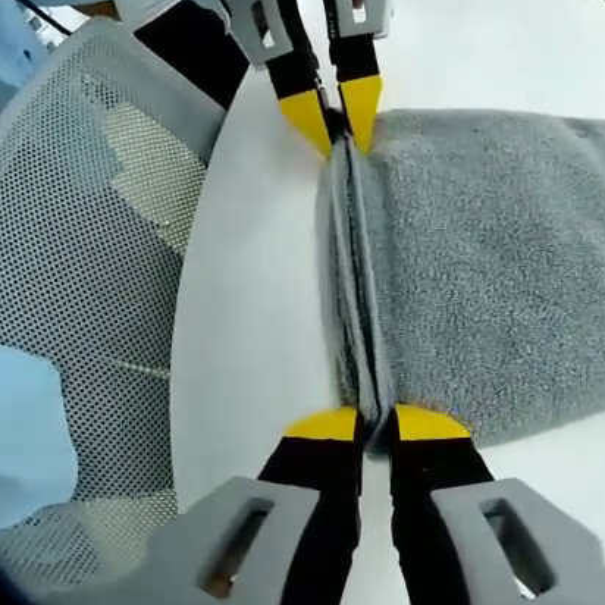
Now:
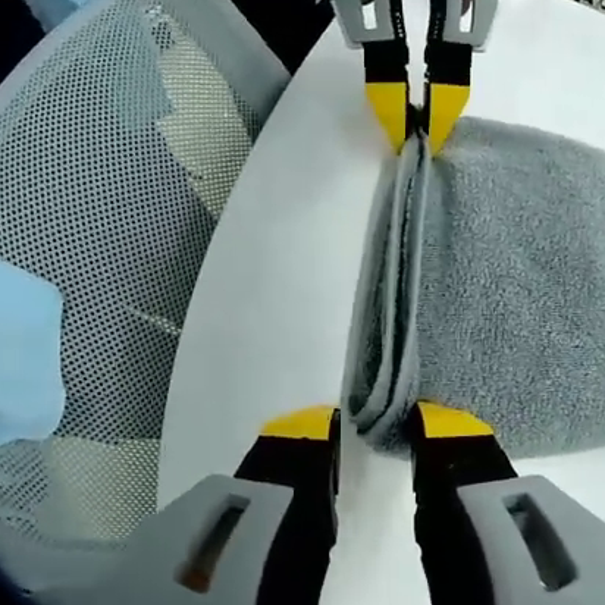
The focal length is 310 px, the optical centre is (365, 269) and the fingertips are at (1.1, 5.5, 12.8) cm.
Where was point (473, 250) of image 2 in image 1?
[417, 245]
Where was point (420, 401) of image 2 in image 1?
[396, 403]
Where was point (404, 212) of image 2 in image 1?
[348, 220]
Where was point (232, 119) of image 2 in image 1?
[180, 164]
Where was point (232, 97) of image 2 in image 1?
[176, 144]
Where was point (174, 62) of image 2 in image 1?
[116, 123]
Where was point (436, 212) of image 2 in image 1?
[379, 214]
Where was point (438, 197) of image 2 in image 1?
[379, 200]
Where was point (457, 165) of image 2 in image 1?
[390, 162]
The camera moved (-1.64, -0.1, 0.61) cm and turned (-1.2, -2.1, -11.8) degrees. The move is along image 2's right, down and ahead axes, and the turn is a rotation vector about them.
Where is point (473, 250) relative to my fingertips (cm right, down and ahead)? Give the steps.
In image 1: (417, 245)
Lens distortion: too large to triangulate
Depth ≈ 13.4 cm
Right of the camera ≈ 4.9 cm
Down from the camera ≈ -0.9 cm
Offset = (right, down, depth) − fingertips = (4.9, -0.9, 13.4) − (1.1, 5.5, 12.8) = (3.8, -6.4, 0.6) cm
Would closing now pinch that exact spot? no
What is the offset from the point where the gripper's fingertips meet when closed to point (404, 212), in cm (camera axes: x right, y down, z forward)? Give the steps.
In image 1: (348, 220)
Lens distortion: small
With the camera's turn undone = (348, 220) rotated by (1.2, 2.1, 11.8) degrees = (370, 212)
Disparity in x = 370 − 404 = -34 px
Pixels from centre = 370 − 365 = 5 px
Depth = (focal length × move right − pixels from centre × move ahead) / disparity = (310 × (-1.64) − 5 × 0.61) / (-34) = (-508.4 − 3.05) / (-34) = -511.45 / (-34) = 15.0 cm
Right of the camera = (x − centre x) × depth / focal length = (404 − 365) × 15.0 / 310 = 1.9 cm
Down from the camera = (y − centre y) × depth / focal length = (212 − 269) × 15.0 / 310 = -2.8 cm
Offset = (right, down, depth) − fingertips = (1.9, -2.8, 15.0) − (1.1, 5.5, 12.8) = (0.8, -8.3, 2.2) cm
Would closing now pinch that exact spot? no
